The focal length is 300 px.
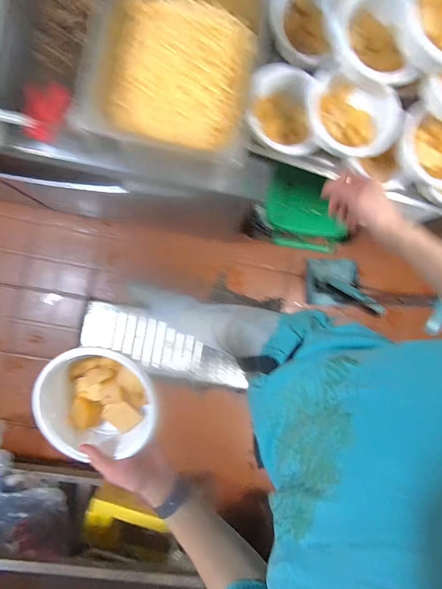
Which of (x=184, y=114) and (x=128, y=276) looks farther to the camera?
(x=128, y=276)

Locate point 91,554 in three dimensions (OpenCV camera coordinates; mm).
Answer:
(-462, 926, 1082)

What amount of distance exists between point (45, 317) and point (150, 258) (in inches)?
22.44

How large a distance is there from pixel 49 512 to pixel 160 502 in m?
1.137

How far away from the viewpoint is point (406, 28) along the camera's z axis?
0.489 metres

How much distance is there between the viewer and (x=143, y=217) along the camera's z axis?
1.523 metres

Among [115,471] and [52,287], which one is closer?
[115,471]

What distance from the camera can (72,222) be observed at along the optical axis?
1.455 m

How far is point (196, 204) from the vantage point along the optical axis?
5.121ft

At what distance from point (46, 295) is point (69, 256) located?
0.215m

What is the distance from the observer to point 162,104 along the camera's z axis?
0.545 m

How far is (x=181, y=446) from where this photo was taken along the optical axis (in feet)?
5.009

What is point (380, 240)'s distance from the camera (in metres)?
0.432

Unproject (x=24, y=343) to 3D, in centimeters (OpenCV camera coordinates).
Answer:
(-94.4, 23.5, 145.4)

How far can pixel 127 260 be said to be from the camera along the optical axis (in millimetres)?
1570

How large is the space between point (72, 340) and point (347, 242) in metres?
1.253

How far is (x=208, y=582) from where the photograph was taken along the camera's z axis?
1.360 ft

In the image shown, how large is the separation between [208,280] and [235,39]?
3.917ft

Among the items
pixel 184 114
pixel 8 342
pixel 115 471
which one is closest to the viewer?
pixel 115 471

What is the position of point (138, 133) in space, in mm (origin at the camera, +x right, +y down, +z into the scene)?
(-146, -285, 537)

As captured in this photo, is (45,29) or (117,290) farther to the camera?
(117,290)

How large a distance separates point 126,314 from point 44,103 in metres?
1.090

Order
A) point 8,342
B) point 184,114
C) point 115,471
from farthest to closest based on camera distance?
point 8,342, point 184,114, point 115,471
